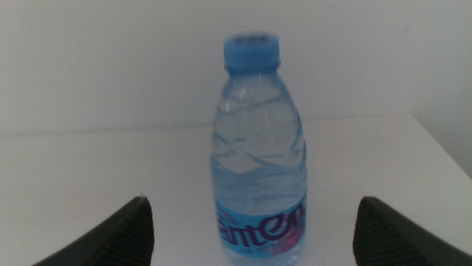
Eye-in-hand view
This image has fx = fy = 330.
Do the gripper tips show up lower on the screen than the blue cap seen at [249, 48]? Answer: yes
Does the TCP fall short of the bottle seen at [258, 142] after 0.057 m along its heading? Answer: yes
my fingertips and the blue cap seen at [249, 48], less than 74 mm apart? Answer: no
